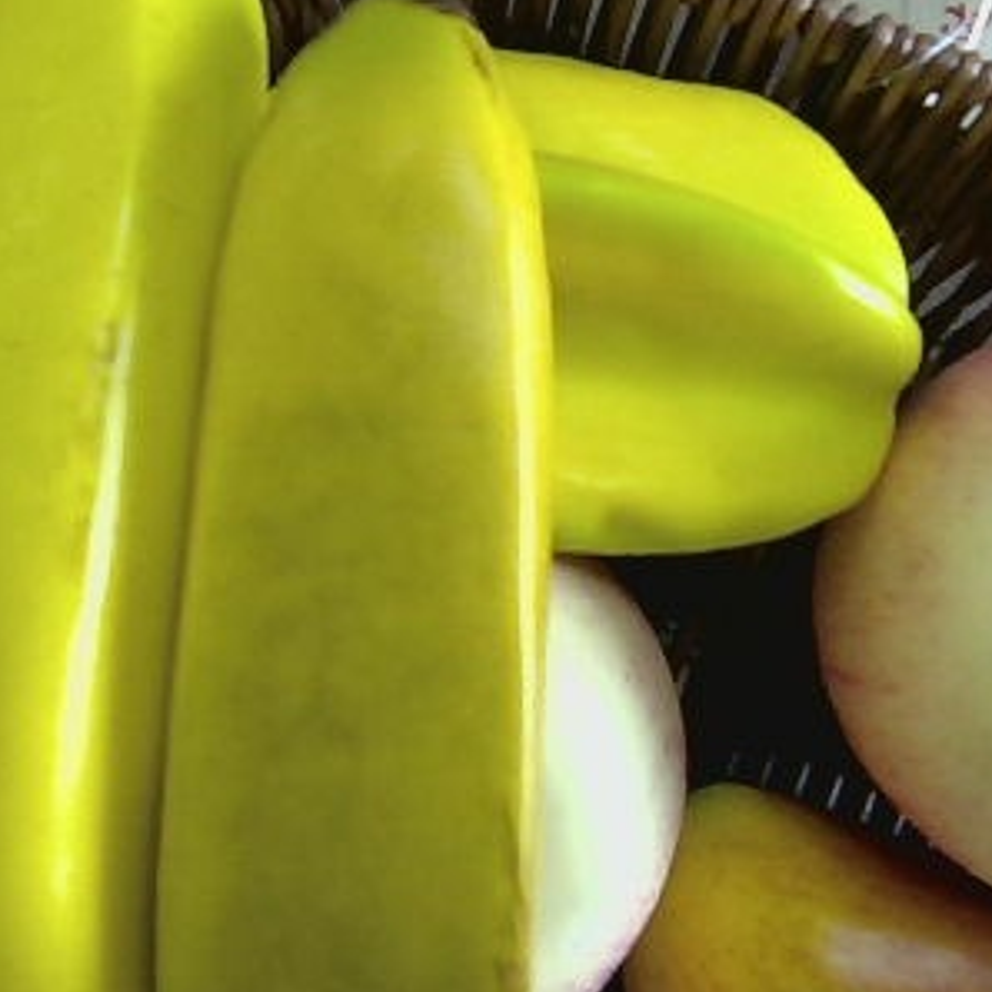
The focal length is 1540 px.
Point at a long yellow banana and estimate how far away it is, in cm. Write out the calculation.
Location: (347, 877)
Edges: (188, 572), (544, 585)
Apparent span = √((544 - 188)² + (585 - 572)²) = 356 px
Actual span ≈ 3.5 cm
Depth = focal length × actual span / apparent span = 1540 × 3.5 / 356 = 15.1 cm
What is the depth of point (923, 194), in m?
0.227
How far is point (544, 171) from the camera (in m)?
0.186
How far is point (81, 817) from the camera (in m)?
0.151
